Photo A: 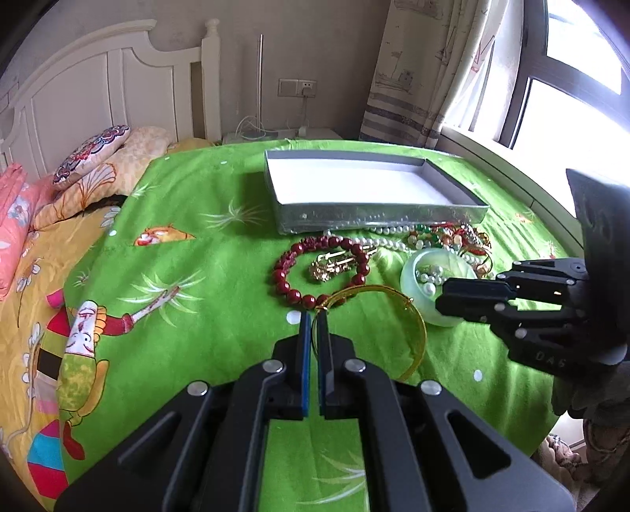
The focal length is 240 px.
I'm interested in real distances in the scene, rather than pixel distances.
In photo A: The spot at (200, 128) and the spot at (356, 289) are 106.4 cm apart.
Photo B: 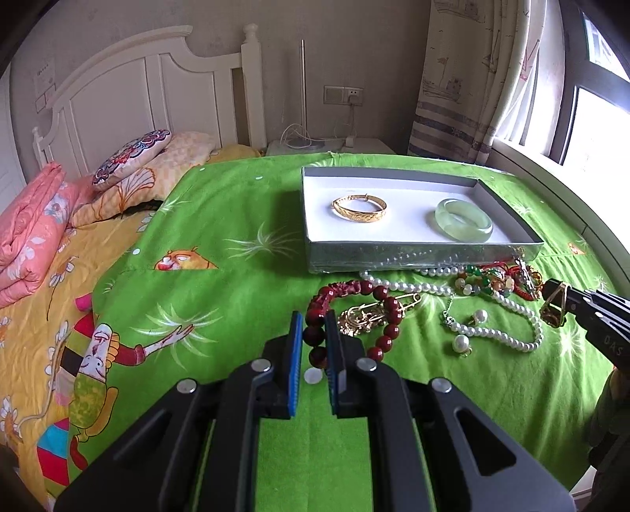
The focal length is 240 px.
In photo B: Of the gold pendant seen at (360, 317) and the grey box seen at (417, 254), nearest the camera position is the gold pendant.
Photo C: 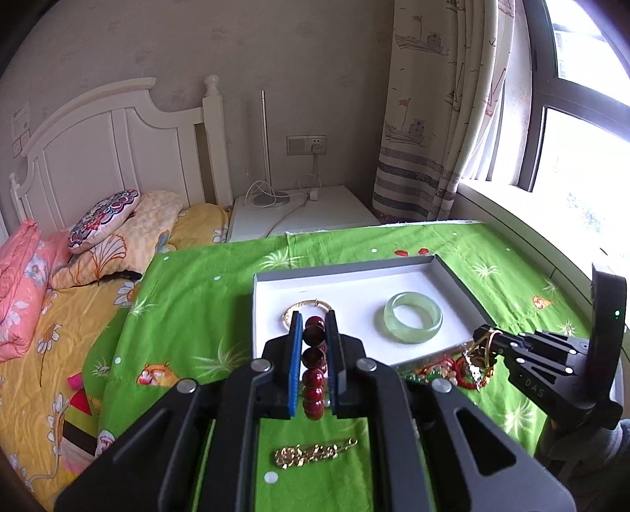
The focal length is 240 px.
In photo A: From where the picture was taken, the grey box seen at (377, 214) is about 23.7 cm away.
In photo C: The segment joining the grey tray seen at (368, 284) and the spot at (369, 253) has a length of 9.0 cm.
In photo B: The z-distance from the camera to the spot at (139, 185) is 60.6 cm.
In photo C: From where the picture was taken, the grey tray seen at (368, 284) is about 35.2 cm away.
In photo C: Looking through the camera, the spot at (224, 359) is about 25.3 cm away.
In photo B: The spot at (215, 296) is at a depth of 19.3 cm.
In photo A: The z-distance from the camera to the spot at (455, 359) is 15.7 cm.
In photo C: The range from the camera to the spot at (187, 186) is 93.8 cm.
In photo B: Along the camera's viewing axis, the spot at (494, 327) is 16.4 cm out.
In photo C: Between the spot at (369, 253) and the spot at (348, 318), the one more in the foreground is the spot at (348, 318).
